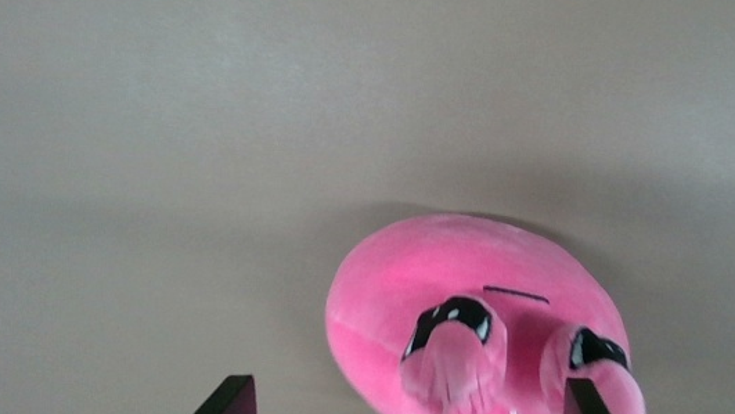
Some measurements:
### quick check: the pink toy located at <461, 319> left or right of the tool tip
Right, I think.

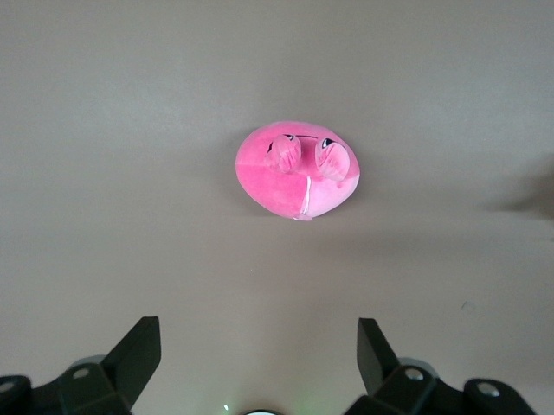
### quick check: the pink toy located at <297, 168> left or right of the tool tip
Right, I think.

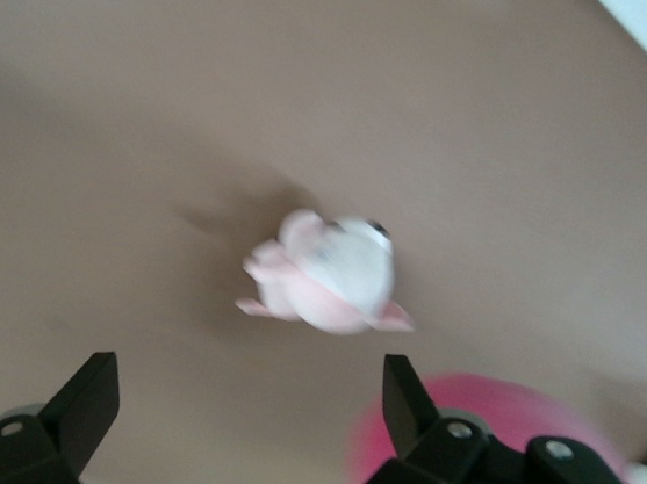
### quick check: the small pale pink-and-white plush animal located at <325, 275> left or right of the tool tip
Right, I think.

